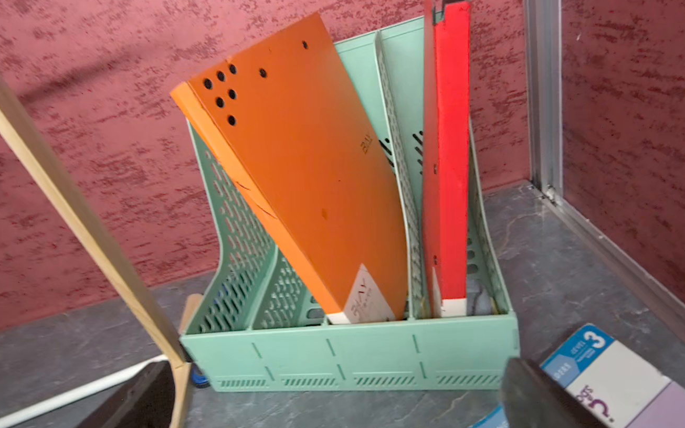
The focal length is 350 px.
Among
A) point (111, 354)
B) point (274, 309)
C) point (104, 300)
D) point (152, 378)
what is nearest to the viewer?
point (152, 378)

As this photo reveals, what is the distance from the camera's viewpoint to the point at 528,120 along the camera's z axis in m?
0.542

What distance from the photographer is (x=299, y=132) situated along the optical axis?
32.4 centimetres

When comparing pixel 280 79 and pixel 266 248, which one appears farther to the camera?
pixel 266 248

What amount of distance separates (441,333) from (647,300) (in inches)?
8.79

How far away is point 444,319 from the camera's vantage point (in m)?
0.304

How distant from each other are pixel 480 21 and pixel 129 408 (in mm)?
539

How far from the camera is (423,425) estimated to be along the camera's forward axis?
1.107 feet

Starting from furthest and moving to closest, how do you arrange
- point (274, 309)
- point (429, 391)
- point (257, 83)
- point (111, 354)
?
point (111, 354)
point (274, 309)
point (429, 391)
point (257, 83)

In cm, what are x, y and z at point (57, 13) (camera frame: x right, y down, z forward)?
(-37.1, -24.4, 42.8)

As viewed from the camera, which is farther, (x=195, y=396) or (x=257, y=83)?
(x=195, y=396)

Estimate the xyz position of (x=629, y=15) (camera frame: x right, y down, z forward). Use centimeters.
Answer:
(28.6, -18.6, 34.5)

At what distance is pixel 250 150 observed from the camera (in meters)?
0.272

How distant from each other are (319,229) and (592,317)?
28.2cm

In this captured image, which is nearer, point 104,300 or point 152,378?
point 152,378

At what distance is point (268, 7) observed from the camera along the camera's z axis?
0.443 m

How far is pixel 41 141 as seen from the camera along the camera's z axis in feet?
1.037

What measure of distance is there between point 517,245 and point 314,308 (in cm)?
27.4

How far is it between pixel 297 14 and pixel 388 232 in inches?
11.47

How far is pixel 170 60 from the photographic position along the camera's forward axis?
1.534 feet

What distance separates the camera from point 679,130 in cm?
33.5

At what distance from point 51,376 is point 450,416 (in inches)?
21.92

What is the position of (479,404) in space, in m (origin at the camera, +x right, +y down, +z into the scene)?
(0.122, 0.157, 0.337)
